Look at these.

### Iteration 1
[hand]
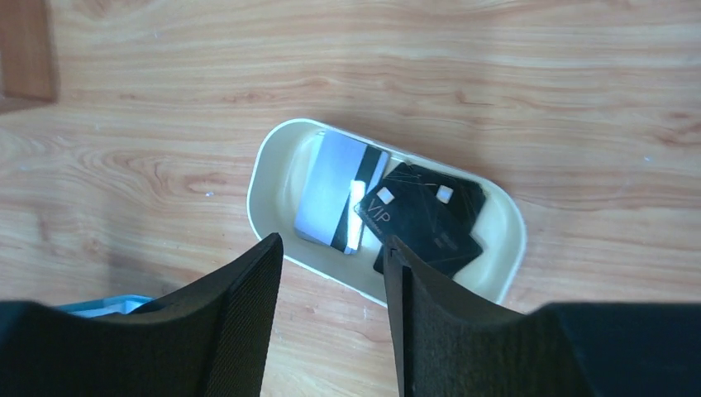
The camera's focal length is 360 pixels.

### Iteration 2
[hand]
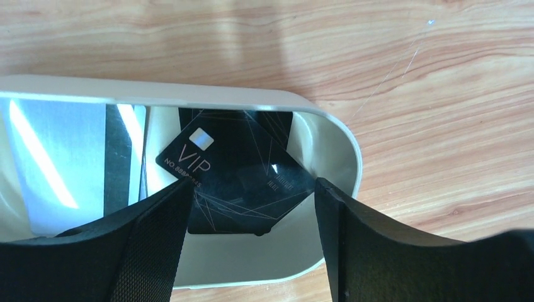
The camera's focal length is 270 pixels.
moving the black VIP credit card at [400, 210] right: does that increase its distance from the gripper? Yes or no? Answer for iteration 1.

yes

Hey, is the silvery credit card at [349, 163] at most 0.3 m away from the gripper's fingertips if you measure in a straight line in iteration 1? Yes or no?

yes

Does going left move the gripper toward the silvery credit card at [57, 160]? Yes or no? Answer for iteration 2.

yes

